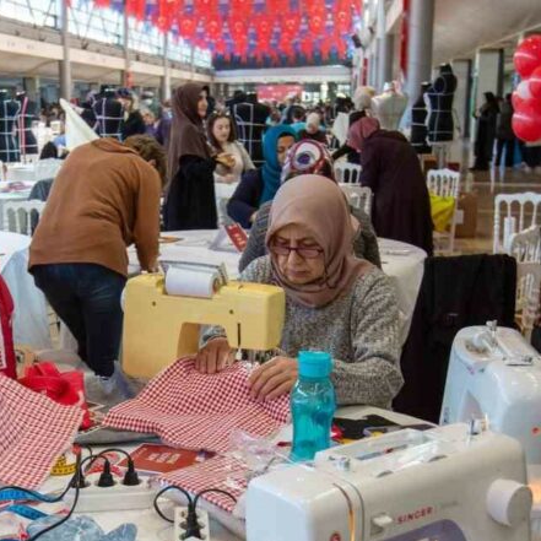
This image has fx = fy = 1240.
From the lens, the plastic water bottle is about 2.10 meters away.
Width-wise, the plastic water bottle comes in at 0.08 meters.
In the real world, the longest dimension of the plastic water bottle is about 0.18 meters.
